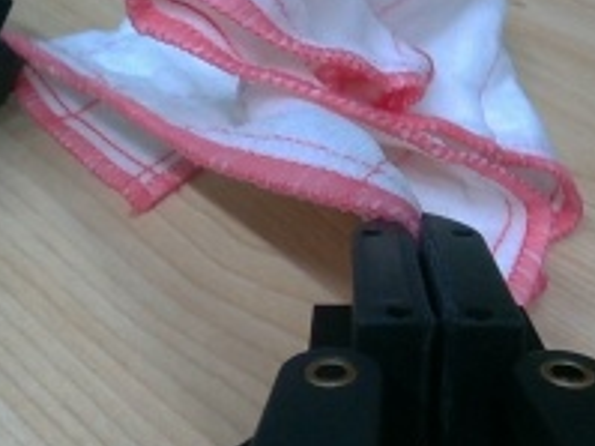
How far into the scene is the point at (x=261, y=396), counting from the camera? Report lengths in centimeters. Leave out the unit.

16.3

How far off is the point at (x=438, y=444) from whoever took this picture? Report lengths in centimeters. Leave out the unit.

8.0

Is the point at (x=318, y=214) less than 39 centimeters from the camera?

yep

